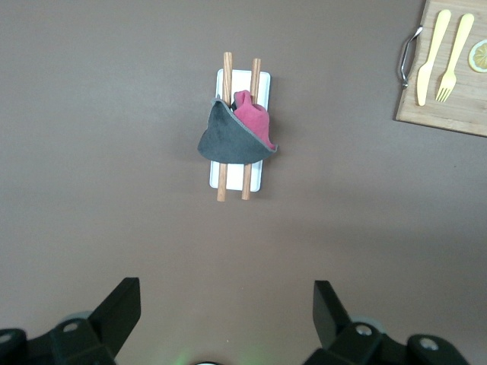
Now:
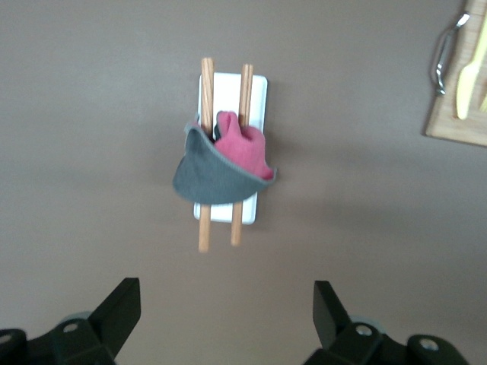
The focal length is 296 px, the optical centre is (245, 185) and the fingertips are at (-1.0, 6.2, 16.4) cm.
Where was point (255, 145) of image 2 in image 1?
[263, 115]
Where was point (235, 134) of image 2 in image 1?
[249, 105]
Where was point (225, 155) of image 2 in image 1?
[241, 120]
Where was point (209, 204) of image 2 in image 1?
[226, 162]
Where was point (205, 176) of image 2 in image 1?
[225, 138]
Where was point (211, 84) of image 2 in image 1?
[230, 72]
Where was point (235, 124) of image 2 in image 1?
[248, 98]
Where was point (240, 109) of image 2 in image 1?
[250, 92]
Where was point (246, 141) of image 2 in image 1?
[257, 111]
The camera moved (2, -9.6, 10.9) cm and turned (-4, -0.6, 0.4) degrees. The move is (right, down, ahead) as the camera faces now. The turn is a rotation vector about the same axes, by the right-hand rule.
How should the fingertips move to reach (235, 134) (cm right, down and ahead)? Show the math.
In image 1: (249, 105)
Lens distortion: small
With the camera's turn undone = (249, 105) rotated by (4, 0.6, -0.4) degrees = (252, 82)
Disparity in y = 82 − 134 = -52 px
Pixels from centre = 82 − 185 = -103 px
Depth = (focal length × move down − pixels from centre × move ahead) / disparity = (296 × (-9.6) − (-103) × 10.9) / (-52) = (-2841.6 − (-1122.7)) / (-52) = -1718.9 / (-52) = 33.1 cm
Right of the camera = (x − centre x) × depth / focal length = (235 − 245) × 33.1 / 296 = -1.1 cm
Down from the camera = (y − centre y) × depth / focal length = (134 − 185) × 33.1 / 296 = -5.7 cm
Offset = (right, down, depth) − fingertips = (-1.1, -5.7, 33.1) − (-1.0, 6.2, 16.4) = (-0.1, -11.9, 16.7) cm
Would closing now pinch that exact spot? no
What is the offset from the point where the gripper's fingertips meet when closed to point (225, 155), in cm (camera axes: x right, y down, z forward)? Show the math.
In image 1: (241, 120)
Lens distortion: small
With the camera's turn undone = (241, 120) rotated by (4, 0.6, -0.4) degrees = (244, 98)
Disparity in y = 98 − 155 = -57 px
Pixels from centre = 98 − 185 = -87 px
Depth = (focal length × move down − pixels from centre × move ahead) / disparity = (296 × (-9.6) − (-87) × 10.9) / (-57) = (-2841.6 − (-948.3)) / (-57) = -1893.3 / (-57) = 33.2 cm
Right of the camera = (x − centre x) × depth / focal length = (225 − 245) × 33.2 / 296 = -2.2 cm
Down from the camera = (y − centre y) × depth / focal length = (155 − 185) × 33.2 / 296 = -3.4 cm
Offset = (right, down, depth) − fingertips = (-2.2, -3.4, 33.2) − (-1.0, 6.2, 16.4) = (-1.2, -9.6, 16.8) cm
Would closing now pinch that exact spot? no
